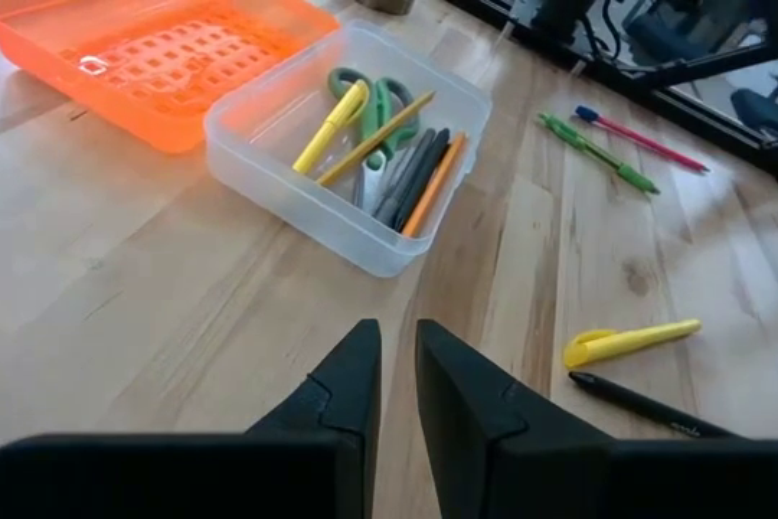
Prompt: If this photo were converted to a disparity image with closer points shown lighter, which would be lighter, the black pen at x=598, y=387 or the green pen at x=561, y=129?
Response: the black pen

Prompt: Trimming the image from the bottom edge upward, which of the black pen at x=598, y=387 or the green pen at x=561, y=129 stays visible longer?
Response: the green pen

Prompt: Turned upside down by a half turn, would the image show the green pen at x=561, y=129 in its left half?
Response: yes

